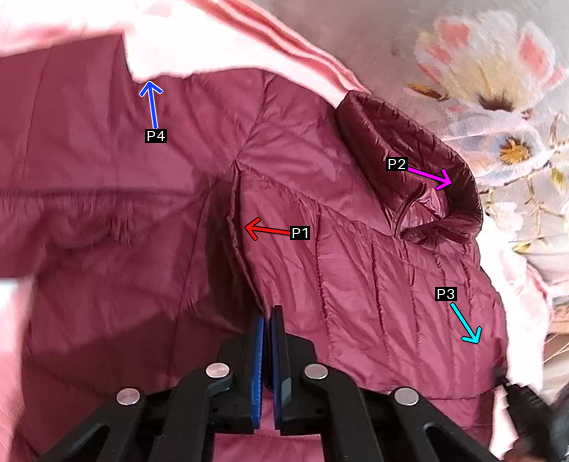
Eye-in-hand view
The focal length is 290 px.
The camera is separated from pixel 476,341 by 28.8 centimeters.
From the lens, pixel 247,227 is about 17.7 centimeters away.
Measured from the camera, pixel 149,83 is 19.5 centimeters away.
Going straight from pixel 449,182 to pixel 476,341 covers 20.6 centimeters.
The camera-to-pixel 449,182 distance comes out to 32.5 centimeters.
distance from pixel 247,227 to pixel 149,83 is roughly 14.7 centimeters
